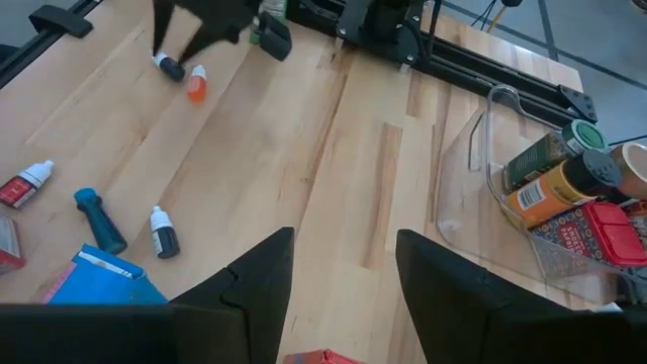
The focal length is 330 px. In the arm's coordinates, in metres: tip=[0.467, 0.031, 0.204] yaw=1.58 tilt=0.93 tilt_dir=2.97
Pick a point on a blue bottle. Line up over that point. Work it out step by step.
Blue bottle: pixel (96, 218)
Going straight down, the gripper lands at: (275, 327)
Error right in the image ~ -0.162 m
Error up in the image ~ 0.076 m
Image right, in the arm's axes = (cos(yaw), sin(yaw)) = (cos(1.58), sin(1.58)) = (-0.009, 1.000)
Image up, in the arm's axes = (-sin(yaw), cos(yaw)) = (-1.000, -0.009)
Move = error right * image right + error up * image up = -0.162 * (-0.009, 1.000) + 0.076 * (-1.000, -0.009) = (-0.075, -0.163) m
Goal = tip + move = (0.467, 0.031) + (-0.075, -0.163) = (0.392, -0.132) m
Length of the move = sqrt((-0.075)**2 + (-0.163)**2) = 0.179 m
Lined up before the move (within 0.02 m)? 0.179 >= 0.02, so no
